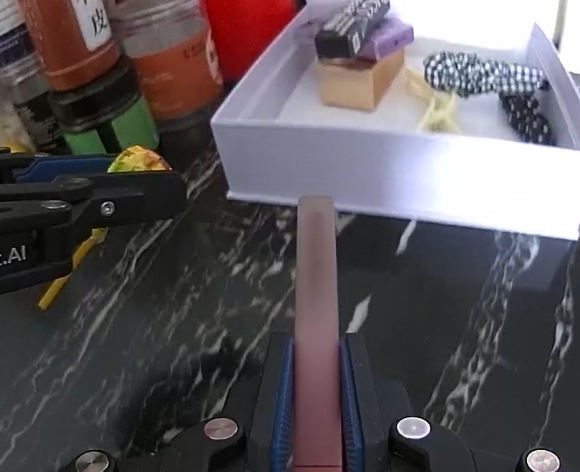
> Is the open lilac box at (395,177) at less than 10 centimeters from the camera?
no
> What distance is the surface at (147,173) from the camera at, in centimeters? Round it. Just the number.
15
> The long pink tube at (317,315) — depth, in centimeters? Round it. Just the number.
12
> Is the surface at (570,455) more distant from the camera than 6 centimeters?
yes
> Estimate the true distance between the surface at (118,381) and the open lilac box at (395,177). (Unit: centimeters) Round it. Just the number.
18
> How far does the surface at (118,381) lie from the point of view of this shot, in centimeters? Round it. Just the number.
20
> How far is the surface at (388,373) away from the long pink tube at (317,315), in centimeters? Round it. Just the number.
8
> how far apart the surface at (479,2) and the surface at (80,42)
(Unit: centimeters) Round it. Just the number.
34
